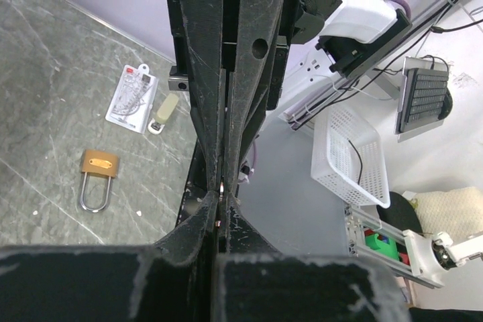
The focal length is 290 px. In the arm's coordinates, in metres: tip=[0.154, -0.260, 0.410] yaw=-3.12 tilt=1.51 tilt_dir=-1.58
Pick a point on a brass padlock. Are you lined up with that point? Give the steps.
Brass padlock: at (99, 161)
Where the gripper would land, going straight down: (93, 305)
Error right in the image ~ -0.057 m (measured parallel to the ground, though from here the point appears right of the landing spot)
Error up in the image ~ 0.229 m
Image right, in the arm's axes = (cos(yaw), sin(yaw)) = (cos(-3.12), sin(-3.12)) = (-1.000, -0.022)
Image up, in the arm's axes = (-sin(yaw), cos(yaw)) = (0.022, -1.000)
Move = error right * image right + error up * image up = -0.057 * (-1.000, -0.022) + 0.229 * (0.022, -1.000) = (0.062, -0.228) m
New position = tip + move = (0.154, -0.260) + (0.062, -0.228) = (0.216, -0.488) m
Length of the move = sqrt(0.062**2 + (-0.228)**2) = 0.236 m
Lined up (within 0.02 m)? 0.236 >= 0.02, so no
